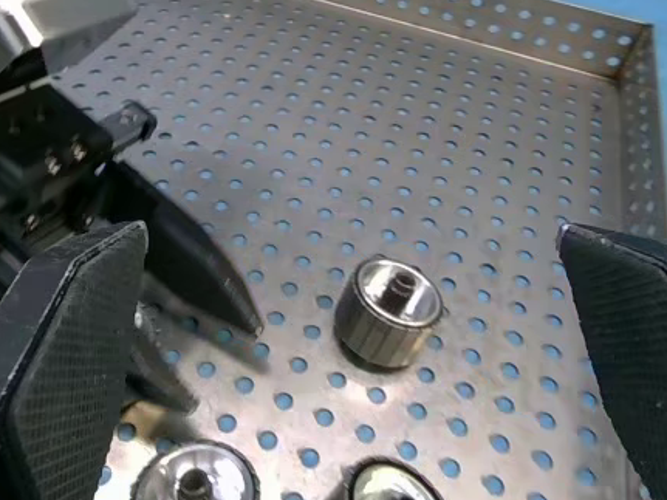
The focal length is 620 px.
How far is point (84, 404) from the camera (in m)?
0.075
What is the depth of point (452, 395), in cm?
21.4
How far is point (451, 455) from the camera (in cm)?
20.0
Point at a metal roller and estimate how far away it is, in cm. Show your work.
Location: (390, 305)
Endpoints: (358, 357), (414, 268)
Apparent span = √((414 - 358)² + (357 - 268)²) = 105 px
Actual span ≈ 3.7 cm
Distance from the camera = focal length · actual span / apparent span = 620 · 3.7 / 105 = 21.8 cm
